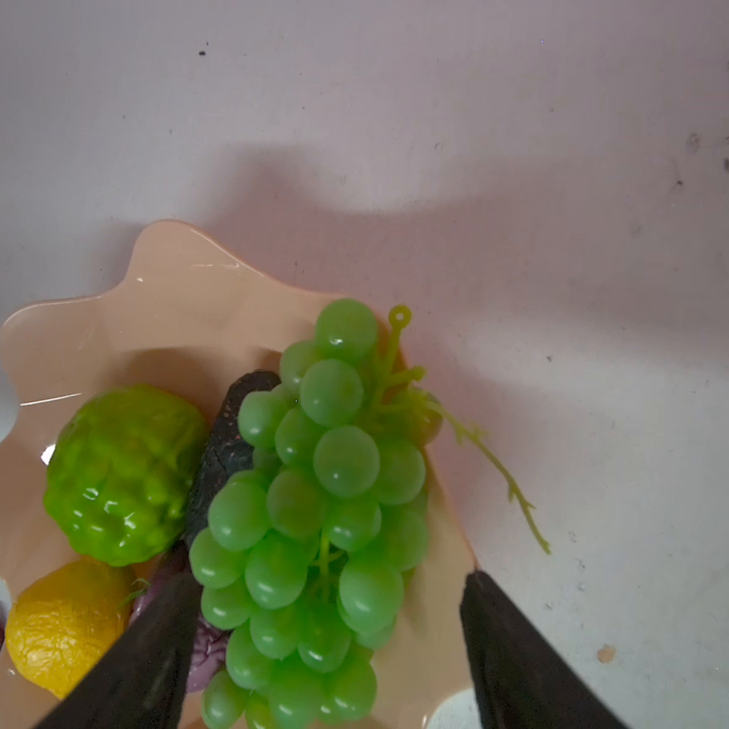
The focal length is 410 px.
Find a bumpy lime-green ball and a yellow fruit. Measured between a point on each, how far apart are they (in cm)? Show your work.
Bumpy lime-green ball: pixel (124, 464), depth ≈ 16.8 cm
Yellow fruit: pixel (67, 616), depth ≈ 17.9 cm
Offset in the image plane ≈ 7.2 cm
Depth offset = 17.9 − 16.8 = 1.1 cm
Distance = √(offset in the image plane² + depth offset²) = √(7.2² + 1.1²) = 7.3 cm
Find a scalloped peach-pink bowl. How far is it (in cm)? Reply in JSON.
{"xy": [197, 320], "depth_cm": 19.8}
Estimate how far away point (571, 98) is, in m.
0.18
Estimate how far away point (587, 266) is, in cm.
17.7
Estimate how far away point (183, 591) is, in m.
0.09
